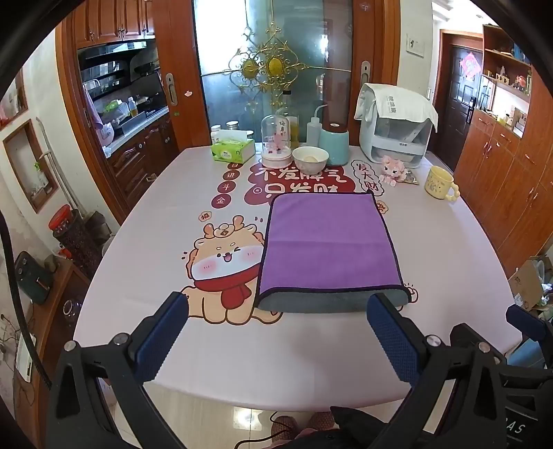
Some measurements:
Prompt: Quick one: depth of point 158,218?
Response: 54.4 cm

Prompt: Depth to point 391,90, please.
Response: 51.8 cm

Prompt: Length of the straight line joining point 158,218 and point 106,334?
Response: 35.1 cm

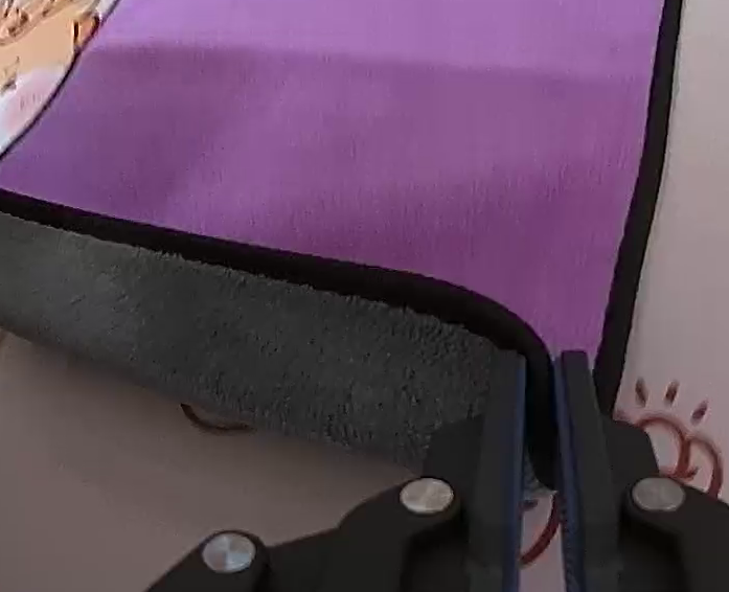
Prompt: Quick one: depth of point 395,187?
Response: 21.4 cm

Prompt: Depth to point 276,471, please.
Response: 19.5 cm

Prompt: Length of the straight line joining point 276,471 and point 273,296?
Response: 7.2 cm

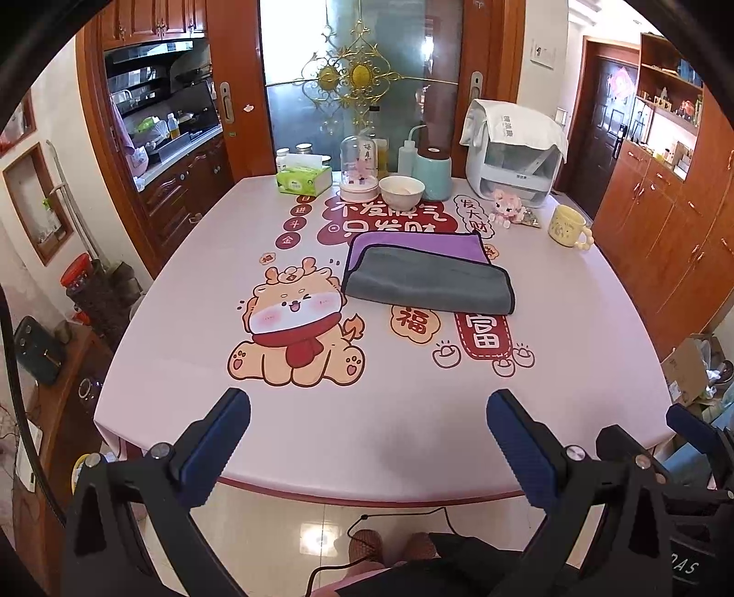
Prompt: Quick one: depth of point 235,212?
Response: 70.3 cm

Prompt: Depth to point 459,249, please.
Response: 56.8 cm

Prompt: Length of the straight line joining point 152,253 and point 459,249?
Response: 147.2 cm

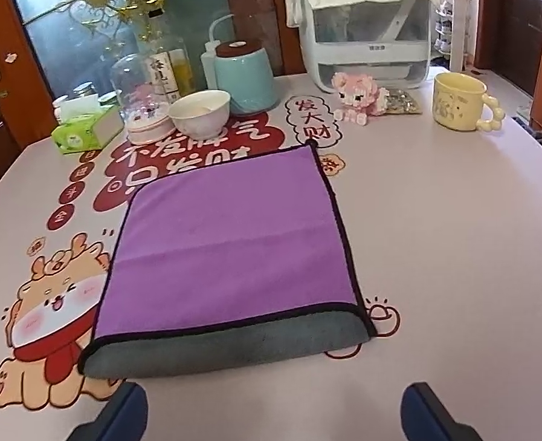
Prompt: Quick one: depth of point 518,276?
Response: 35.0 cm

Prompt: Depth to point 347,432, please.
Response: 26.3 cm

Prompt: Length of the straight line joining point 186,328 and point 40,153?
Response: 72.9 cm

